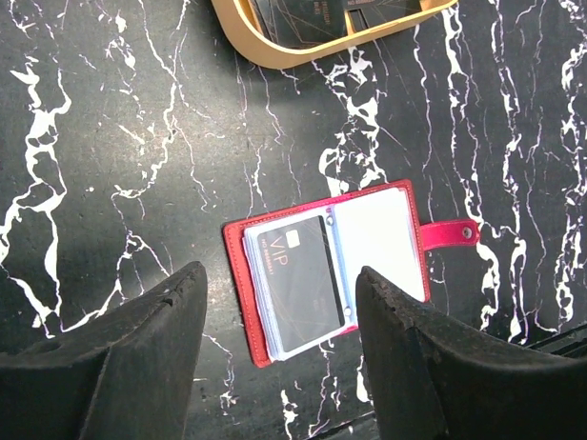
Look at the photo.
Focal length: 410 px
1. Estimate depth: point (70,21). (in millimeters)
236 mm.
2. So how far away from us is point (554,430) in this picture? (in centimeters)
4.5 cm.
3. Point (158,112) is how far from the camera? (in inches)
10.2 in.
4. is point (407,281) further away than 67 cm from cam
No.
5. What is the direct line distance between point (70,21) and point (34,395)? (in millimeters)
253 mm.
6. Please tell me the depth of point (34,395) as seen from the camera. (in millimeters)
48 mm.
